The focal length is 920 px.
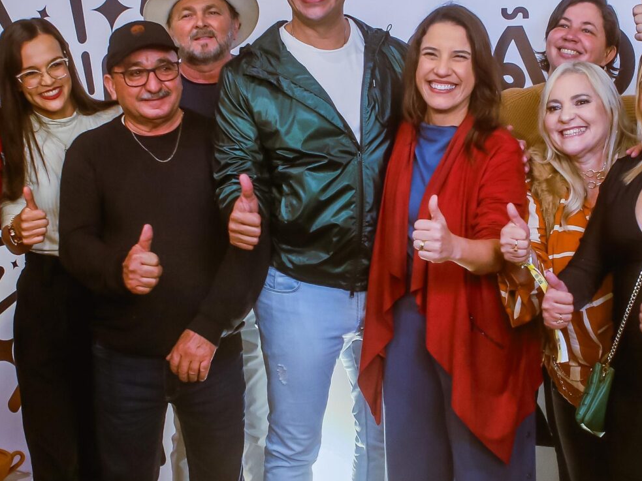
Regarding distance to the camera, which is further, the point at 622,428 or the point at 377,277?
the point at 377,277

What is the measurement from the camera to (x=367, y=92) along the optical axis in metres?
2.56

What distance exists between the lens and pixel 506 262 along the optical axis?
228 centimetres

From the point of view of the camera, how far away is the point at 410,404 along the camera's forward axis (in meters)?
2.48

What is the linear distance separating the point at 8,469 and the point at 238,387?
1.60 m

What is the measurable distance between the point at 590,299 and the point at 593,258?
11 cm

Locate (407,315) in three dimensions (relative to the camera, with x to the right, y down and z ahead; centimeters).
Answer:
(23, 20, 247)

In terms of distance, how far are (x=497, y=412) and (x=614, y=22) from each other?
1296 millimetres

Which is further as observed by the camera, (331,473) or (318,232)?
(331,473)

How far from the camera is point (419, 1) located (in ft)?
10.8

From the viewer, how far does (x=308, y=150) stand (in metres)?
2.54

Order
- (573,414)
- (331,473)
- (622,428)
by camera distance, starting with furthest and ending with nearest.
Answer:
(331,473)
(573,414)
(622,428)

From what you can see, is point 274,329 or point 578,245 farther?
point 274,329

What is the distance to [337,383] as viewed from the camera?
3383 mm

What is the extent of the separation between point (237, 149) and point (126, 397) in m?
0.77

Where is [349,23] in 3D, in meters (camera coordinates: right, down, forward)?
(0.09, -0.65, 2.74)

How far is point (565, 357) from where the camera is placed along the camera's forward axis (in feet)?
7.40

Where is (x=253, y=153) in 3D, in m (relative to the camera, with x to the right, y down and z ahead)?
(-0.18, -0.24, 2.57)

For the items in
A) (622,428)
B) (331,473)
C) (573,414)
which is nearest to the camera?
(622,428)

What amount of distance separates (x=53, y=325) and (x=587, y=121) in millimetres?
1624

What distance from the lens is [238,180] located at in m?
2.55

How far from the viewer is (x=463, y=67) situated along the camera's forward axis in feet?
7.71

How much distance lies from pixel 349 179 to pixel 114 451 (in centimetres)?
103
